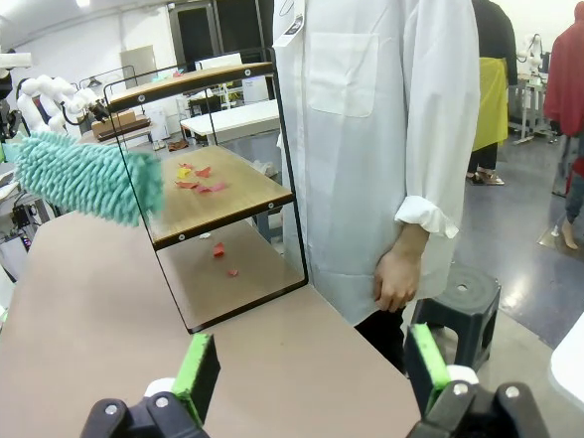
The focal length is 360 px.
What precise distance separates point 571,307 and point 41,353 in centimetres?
197.9

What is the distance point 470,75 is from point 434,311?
85.8cm

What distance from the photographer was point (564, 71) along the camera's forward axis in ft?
4.388

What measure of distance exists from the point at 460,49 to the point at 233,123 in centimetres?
174.1

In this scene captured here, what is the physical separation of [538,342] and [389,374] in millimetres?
1284

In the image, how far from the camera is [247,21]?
5860 mm

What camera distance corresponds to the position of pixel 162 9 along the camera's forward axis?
5.095m

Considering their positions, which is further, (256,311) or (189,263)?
(189,263)

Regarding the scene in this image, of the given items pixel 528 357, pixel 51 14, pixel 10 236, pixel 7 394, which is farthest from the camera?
pixel 51 14

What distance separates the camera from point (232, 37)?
5864 mm

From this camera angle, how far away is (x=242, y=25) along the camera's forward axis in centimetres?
584.4

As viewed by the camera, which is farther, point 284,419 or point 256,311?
point 256,311

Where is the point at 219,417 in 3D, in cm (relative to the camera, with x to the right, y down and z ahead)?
(-8.5, 23.2, 36.9)

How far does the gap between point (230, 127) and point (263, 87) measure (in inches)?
159.13

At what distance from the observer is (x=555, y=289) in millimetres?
1447

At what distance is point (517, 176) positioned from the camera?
8.743 feet

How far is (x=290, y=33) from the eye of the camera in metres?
0.549

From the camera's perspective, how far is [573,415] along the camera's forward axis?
86.2cm

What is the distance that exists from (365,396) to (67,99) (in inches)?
99.00

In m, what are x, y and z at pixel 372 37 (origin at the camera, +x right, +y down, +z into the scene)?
(0.119, -0.271, 0.477)

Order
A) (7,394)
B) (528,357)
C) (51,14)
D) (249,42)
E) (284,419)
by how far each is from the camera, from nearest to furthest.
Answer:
(284,419) → (7,394) → (528,357) → (51,14) → (249,42)

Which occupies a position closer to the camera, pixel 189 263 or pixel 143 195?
pixel 143 195

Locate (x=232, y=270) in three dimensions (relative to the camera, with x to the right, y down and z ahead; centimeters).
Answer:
(-10.9, 9.4, 64.6)
